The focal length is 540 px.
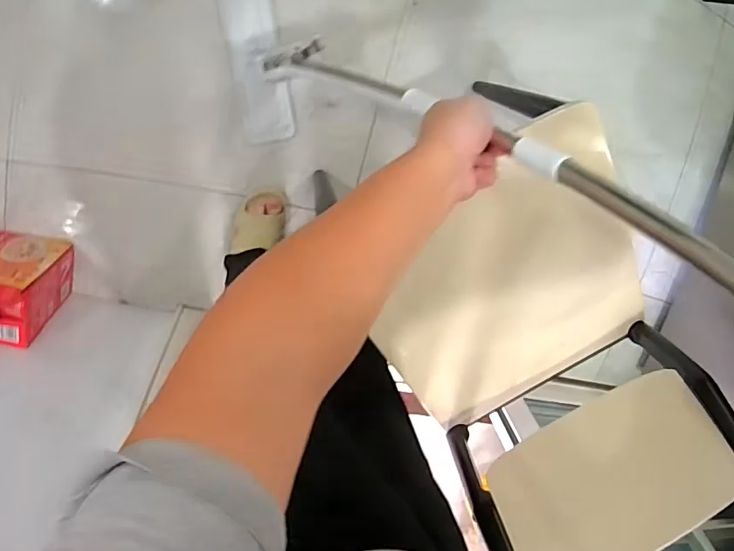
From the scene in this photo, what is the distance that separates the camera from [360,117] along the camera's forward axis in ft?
3.524

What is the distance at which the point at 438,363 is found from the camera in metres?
0.820

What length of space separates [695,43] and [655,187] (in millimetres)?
394

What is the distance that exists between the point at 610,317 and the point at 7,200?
1.253 meters

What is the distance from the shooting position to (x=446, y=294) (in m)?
0.776

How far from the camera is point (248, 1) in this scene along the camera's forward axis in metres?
0.939

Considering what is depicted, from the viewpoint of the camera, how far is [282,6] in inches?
37.45

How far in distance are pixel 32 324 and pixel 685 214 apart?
1.520m

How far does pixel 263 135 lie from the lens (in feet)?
3.384

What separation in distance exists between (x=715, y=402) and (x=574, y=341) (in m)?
0.300

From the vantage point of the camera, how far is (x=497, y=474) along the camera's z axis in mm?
730

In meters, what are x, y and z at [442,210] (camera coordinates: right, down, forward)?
(0.060, -0.051, 0.419)

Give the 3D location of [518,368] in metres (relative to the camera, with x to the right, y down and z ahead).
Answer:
(0.262, 0.155, 0.890)

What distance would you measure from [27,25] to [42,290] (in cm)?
56.4

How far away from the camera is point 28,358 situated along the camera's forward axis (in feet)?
2.648

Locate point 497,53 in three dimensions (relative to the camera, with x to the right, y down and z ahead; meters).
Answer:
(0.277, -0.473, 1.049)

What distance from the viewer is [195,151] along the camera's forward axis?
1022mm
